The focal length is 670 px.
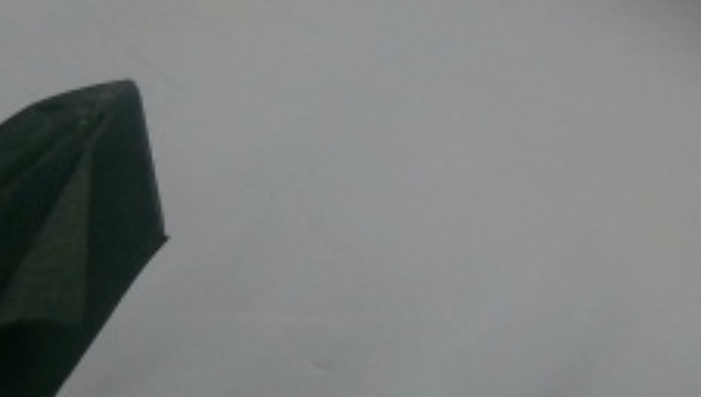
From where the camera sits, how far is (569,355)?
7.00 inches

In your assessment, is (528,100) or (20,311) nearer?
(20,311)

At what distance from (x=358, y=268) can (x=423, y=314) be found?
0.075 feet

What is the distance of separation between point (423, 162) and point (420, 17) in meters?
0.09

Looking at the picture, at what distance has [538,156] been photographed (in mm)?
229

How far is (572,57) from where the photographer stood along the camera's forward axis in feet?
0.89

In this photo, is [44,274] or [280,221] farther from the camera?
[280,221]

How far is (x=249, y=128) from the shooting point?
0.23m

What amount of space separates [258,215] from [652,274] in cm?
12.0

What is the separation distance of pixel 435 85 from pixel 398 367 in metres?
0.12

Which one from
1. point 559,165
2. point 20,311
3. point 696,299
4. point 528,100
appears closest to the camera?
point 20,311

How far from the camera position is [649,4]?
1.009ft

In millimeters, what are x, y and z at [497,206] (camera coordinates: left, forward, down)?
(-48, 212, 3)

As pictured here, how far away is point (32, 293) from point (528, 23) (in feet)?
0.84

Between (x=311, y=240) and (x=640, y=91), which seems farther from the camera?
(x=640, y=91)

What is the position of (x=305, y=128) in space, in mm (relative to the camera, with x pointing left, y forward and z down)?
(14, 228, -24)

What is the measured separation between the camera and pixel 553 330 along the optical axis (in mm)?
182

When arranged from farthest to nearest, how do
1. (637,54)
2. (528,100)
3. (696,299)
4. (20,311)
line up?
(637,54)
(528,100)
(696,299)
(20,311)

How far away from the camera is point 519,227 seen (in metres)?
0.21

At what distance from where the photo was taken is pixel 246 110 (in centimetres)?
23.0

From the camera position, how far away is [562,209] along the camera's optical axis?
8.40 inches

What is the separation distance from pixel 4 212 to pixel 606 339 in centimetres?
15.9

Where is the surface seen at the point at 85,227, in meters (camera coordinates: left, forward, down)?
(0.028, 0.078, 0.003)
